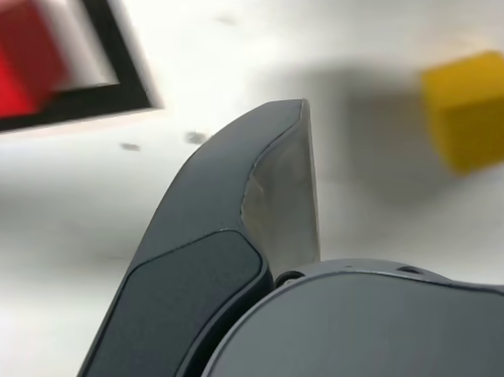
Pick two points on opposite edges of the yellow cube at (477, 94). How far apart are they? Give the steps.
True size ≈ 5.3 cm
Endpoints: (467, 58), (498, 161)
Apparent size = √((498 - 467)² + (161 - 58)²) = 108 px
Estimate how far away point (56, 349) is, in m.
0.334
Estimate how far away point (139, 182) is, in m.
0.238
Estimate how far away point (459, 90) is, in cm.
18.3
